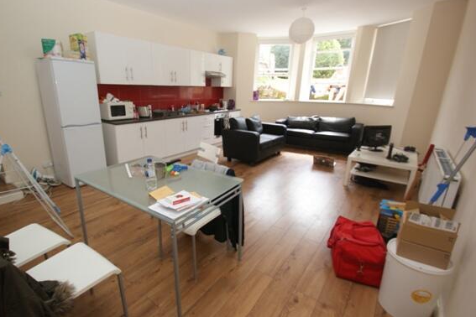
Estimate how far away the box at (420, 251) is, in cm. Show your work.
Edges: (396, 246), (450, 262)
True span: about 37.7 cm
Span in the image = sqrt((450 - 396)^2 + (262 - 246)^2) = 56 px
Focal length: about 220 px
Distance = focal length * true span / span in the image = 220 * 37.7 / 56 = 148.1 cm
